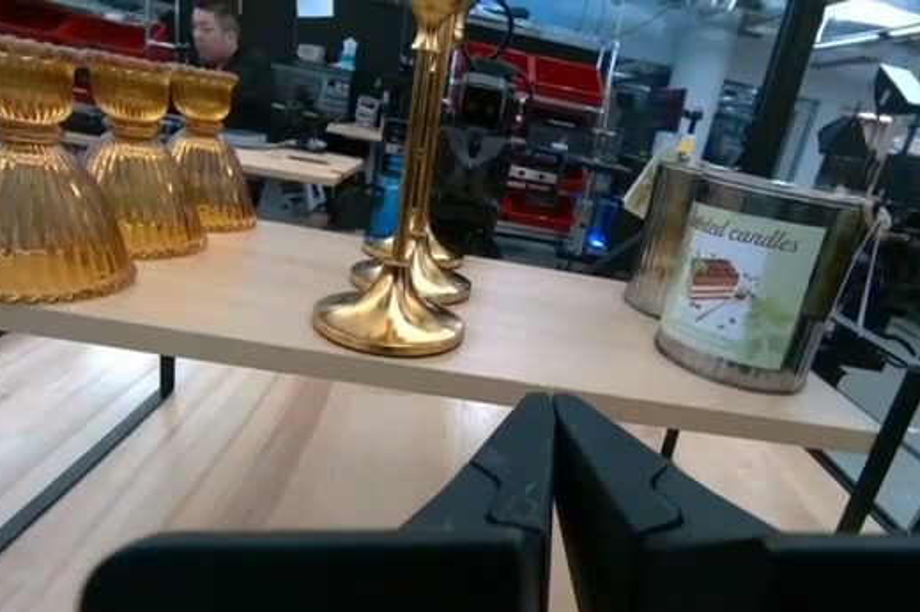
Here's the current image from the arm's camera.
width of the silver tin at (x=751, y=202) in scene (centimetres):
6.9
